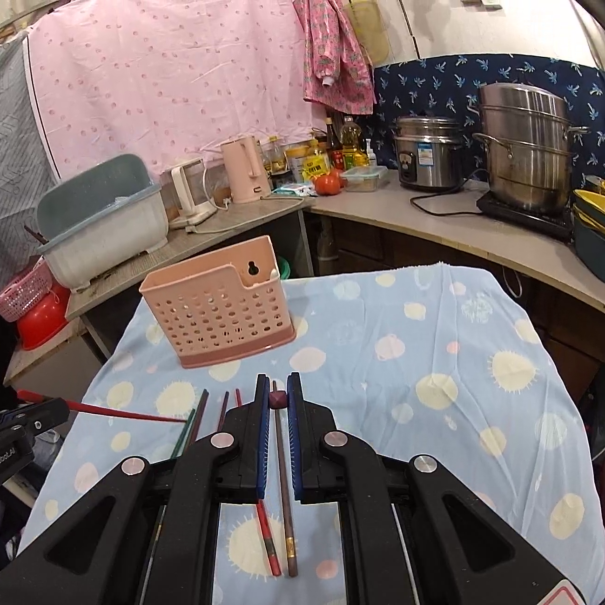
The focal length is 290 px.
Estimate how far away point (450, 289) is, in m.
0.399
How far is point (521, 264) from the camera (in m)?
0.398
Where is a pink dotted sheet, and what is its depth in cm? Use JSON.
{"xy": [159, 80], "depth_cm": 72.1}
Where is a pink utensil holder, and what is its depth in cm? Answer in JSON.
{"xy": [219, 305], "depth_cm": 37.1}
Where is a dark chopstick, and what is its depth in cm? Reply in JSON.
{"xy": [291, 534], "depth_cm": 20.4}
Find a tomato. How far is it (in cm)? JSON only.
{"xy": [327, 183], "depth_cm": 92.9}
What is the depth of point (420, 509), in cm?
5.2
